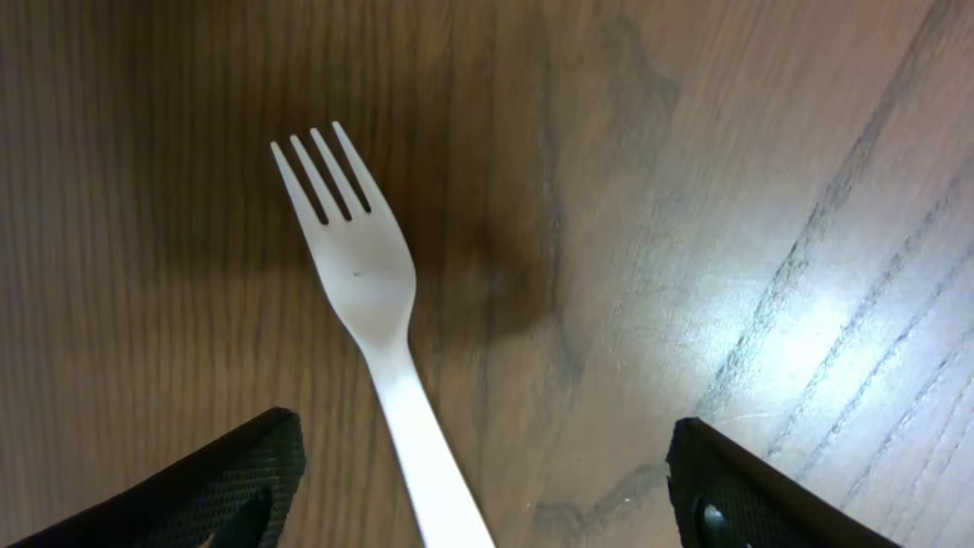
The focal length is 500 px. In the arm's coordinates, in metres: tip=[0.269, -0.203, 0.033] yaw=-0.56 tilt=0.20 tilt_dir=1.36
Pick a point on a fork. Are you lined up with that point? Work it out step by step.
Fork: pixel (359, 251)
Where the gripper would land: (494, 359)
Error right in the picture ≈ -0.036 m
Error up in the picture ≈ 0.031 m
Picture right, in the arm's axes = (cos(yaw), sin(yaw)) = (cos(-0.56), sin(-0.56)) = (0.847, -0.531)
Picture up, in the arm's axes = (-sin(yaw), cos(yaw)) = (0.531, 0.847)
Move = error right × picture right + error up × picture up = -0.036 × (0.847, -0.531) + 0.031 × (0.531, 0.847) = (-0.014, 0.045) m
New position = tip + move = (0.269, -0.203) + (-0.014, 0.045) = (0.255, -0.158) m
Distance to move = √((-0.014)² + 0.045²) = 0.047 m
Lined up (within 0.02 m)? 0.047 ≥ 0.02, so no
